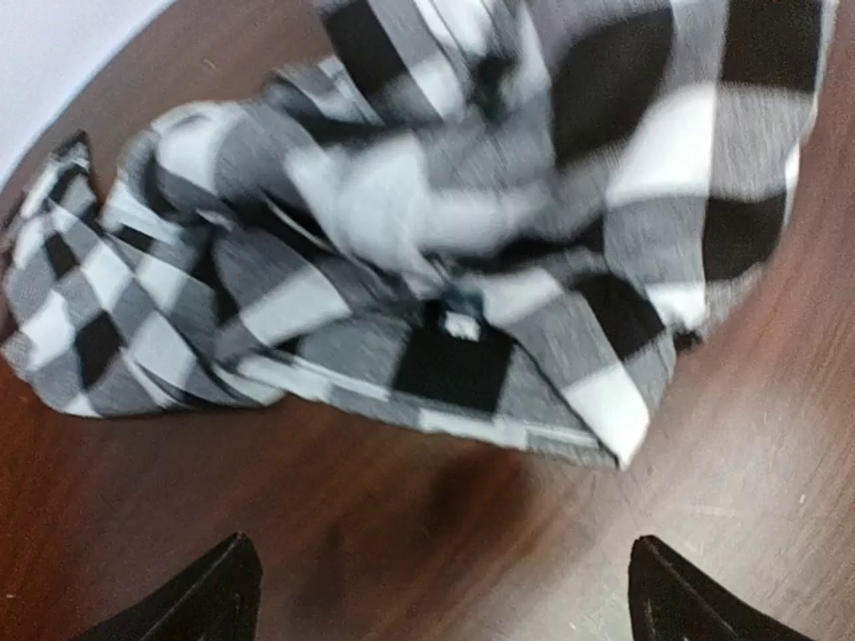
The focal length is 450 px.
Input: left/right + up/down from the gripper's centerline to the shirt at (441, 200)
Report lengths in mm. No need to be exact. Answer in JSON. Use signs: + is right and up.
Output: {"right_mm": -1, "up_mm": 71}
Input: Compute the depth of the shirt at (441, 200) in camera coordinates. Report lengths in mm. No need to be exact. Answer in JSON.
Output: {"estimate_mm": 116}
